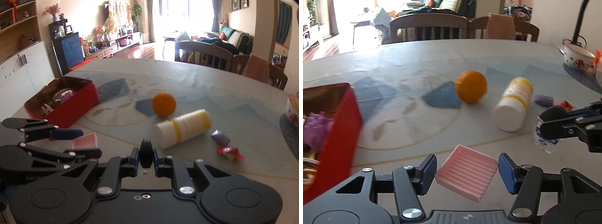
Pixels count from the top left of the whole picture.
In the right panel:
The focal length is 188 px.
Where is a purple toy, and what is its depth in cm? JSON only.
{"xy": [315, 129], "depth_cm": 17.5}
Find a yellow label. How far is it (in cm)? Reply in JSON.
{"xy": [519, 90], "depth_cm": 28.8}
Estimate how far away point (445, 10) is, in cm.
179.0
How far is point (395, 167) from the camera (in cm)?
20.8
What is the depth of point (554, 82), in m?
0.429
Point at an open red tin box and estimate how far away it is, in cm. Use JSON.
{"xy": [342, 121], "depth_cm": 18.7}
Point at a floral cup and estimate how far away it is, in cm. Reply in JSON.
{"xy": [577, 57], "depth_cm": 48.6}
